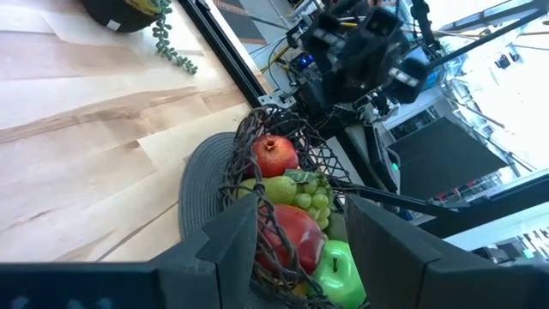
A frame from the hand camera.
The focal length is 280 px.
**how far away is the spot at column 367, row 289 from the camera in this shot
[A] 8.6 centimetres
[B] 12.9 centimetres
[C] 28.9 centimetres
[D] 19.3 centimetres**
[A]

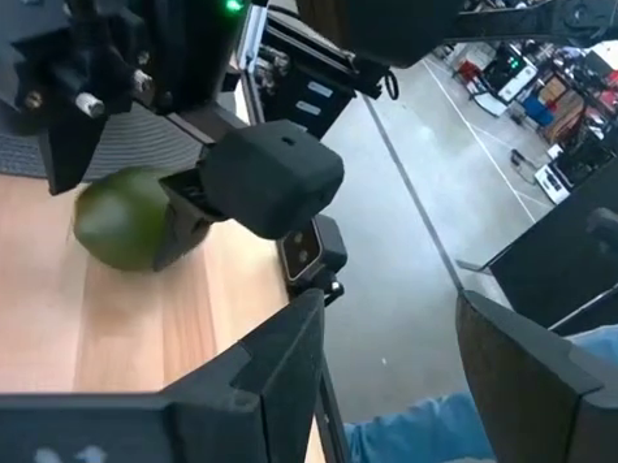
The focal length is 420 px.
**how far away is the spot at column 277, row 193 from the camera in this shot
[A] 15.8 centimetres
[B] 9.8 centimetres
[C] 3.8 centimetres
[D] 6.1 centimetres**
[A]

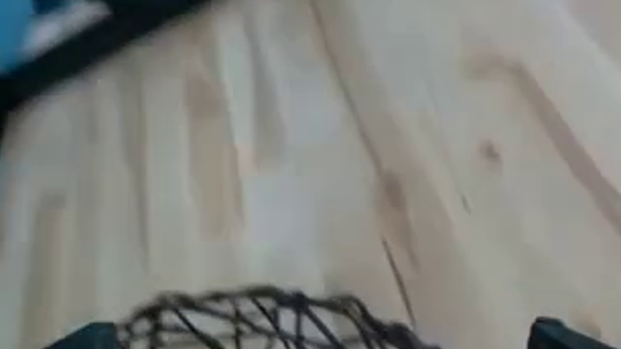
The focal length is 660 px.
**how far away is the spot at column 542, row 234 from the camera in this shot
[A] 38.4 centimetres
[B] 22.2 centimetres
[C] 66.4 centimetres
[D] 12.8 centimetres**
[A]

